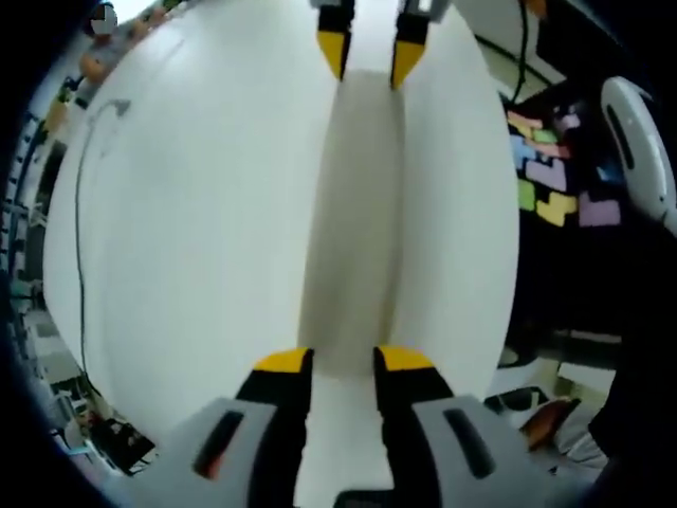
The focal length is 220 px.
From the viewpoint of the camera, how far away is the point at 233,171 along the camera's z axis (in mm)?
163

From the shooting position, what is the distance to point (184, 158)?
0.542ft

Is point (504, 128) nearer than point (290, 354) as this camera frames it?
No

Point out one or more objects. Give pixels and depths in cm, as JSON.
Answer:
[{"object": "white counter", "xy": [190, 243], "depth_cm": 15.8}]

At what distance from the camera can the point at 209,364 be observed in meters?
0.149

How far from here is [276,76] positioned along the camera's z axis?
17.4 centimetres

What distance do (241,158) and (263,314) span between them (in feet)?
0.430

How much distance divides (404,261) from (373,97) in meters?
0.130

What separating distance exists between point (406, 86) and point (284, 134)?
5.23 inches

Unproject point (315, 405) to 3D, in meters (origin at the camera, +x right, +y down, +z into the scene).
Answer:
(-0.023, 0.125, 0.146)

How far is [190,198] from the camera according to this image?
16.1cm

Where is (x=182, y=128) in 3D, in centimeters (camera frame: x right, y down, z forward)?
(-18.0, -13.6, 16.9)

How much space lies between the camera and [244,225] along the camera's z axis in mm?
159

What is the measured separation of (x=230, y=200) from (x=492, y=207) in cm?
22.3

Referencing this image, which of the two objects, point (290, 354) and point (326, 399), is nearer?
point (290, 354)

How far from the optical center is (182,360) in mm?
148

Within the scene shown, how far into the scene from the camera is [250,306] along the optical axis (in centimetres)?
15.4

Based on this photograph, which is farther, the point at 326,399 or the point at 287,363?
the point at 326,399
